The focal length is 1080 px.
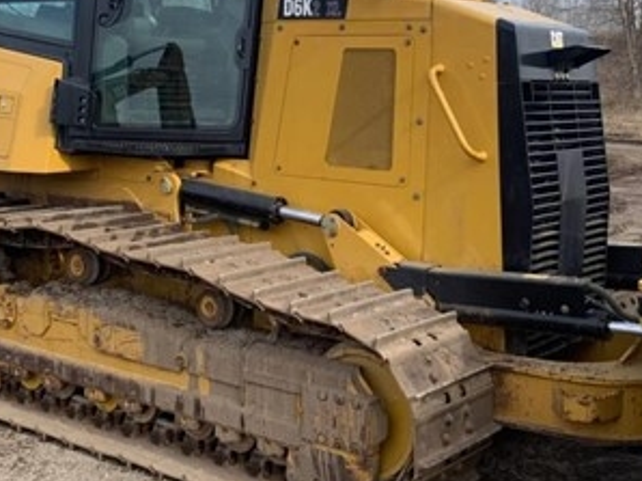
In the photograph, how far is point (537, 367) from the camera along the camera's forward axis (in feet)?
14.1

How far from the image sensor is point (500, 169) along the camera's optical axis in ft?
15.3

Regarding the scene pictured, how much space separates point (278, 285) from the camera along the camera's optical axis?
4.54 metres

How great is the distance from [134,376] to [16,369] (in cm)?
87

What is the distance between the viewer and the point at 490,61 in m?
4.66

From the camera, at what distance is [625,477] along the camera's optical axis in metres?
4.97

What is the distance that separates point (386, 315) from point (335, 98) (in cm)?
126

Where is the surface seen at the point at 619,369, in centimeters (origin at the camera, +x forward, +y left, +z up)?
(421, -116, -50)

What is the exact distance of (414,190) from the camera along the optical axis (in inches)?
192

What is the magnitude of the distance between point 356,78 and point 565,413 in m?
1.81

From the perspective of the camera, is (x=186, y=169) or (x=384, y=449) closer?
(x=384, y=449)

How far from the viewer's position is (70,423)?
17.9 ft

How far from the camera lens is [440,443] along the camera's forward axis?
13.3 ft

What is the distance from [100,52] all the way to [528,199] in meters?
2.34

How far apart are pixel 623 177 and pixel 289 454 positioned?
13.4m

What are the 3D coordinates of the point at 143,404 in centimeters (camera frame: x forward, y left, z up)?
(510, 84, -77)

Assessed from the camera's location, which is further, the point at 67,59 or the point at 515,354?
the point at 67,59

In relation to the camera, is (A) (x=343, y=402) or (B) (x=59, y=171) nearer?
(A) (x=343, y=402)

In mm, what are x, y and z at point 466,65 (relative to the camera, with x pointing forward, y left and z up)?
(4714, -640, 769)

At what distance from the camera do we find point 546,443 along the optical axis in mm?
5378

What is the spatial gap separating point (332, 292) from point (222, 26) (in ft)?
5.41
